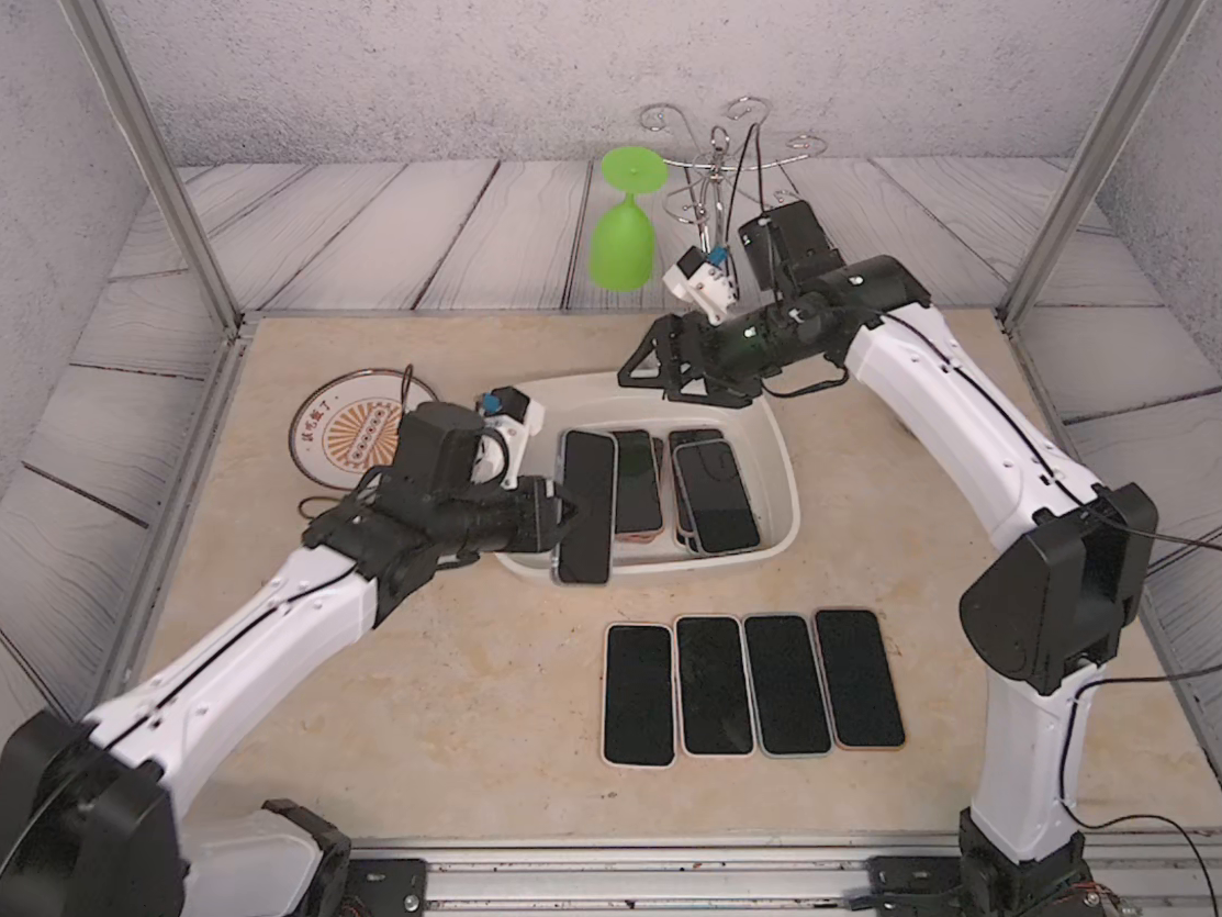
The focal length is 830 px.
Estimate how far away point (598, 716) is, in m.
0.851
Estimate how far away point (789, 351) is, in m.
0.707
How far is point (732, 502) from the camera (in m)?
0.976
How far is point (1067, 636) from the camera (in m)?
0.527
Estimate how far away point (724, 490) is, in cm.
98.9
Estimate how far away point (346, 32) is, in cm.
95.1
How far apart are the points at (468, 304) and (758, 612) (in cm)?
62.2
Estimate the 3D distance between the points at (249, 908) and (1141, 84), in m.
1.197
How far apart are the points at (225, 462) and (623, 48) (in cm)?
72.0
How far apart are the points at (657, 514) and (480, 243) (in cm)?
47.0
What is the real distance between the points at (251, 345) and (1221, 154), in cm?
122.3
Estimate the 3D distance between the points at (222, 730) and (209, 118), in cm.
80.8
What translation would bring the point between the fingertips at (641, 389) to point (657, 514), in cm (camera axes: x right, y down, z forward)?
3.1, 15.1, 16.3
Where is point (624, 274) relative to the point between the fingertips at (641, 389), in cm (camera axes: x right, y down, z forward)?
-0.7, -13.6, 18.3
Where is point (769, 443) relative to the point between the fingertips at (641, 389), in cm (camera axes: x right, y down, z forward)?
16.8, 6.8, 18.0
